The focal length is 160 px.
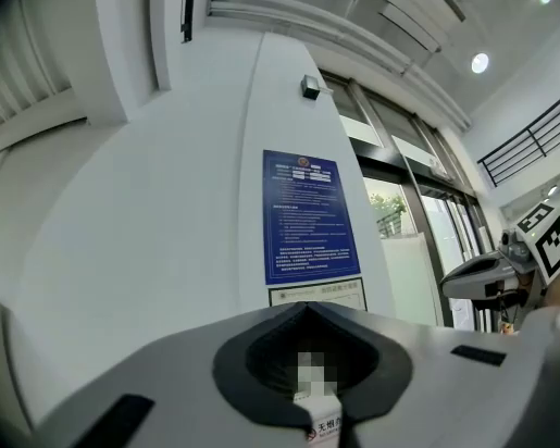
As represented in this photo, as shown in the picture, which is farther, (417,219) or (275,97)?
(417,219)

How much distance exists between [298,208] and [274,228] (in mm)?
104

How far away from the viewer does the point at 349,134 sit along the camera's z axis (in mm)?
1404

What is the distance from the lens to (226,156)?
53.4 cm

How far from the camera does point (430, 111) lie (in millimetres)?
2286

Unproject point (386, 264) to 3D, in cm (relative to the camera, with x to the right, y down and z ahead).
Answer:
(38.1, 15.1, 50.9)

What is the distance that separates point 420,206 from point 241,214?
4.785 ft

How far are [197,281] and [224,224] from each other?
16.1cm

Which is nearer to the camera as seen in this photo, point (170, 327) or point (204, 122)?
point (170, 327)

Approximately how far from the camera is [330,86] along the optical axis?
1903 millimetres

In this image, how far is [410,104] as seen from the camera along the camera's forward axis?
7.404 ft

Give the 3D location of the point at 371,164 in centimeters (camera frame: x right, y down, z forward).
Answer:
(72.8, -48.8, 115.7)

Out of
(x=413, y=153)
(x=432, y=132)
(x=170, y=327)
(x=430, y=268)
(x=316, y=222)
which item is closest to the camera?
(x=170, y=327)

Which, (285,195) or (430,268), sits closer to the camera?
(285,195)

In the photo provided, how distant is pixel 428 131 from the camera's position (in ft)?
7.290

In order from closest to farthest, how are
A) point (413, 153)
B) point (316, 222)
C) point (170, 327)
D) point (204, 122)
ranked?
point (170, 327) → point (316, 222) → point (204, 122) → point (413, 153)

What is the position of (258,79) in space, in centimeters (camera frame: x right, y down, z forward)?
(-15.1, -82.2, 77.1)

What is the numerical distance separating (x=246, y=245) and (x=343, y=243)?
0.296m

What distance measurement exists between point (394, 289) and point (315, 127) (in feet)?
3.403

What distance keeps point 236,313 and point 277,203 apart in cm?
32.1

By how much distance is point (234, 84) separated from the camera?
2.364ft

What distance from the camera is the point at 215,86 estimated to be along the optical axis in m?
0.689

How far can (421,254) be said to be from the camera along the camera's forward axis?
0.997 meters
